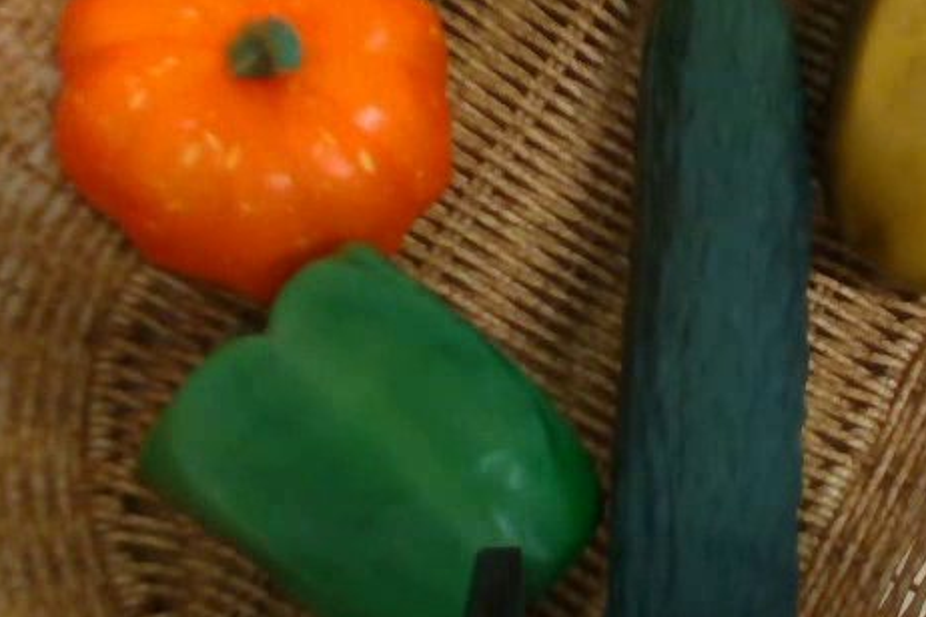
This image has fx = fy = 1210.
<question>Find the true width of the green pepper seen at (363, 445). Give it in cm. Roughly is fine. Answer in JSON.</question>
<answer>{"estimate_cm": 7}</answer>
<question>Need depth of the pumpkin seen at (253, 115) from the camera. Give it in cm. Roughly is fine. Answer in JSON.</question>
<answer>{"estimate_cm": 24}</answer>
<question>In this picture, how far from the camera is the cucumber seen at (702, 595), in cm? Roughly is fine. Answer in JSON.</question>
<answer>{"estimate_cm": 21}</answer>
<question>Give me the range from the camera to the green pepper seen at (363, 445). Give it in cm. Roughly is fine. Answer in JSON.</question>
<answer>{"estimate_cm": 22}</answer>
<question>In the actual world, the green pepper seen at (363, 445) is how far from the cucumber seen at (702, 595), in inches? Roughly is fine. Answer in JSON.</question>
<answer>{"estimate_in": 3}</answer>
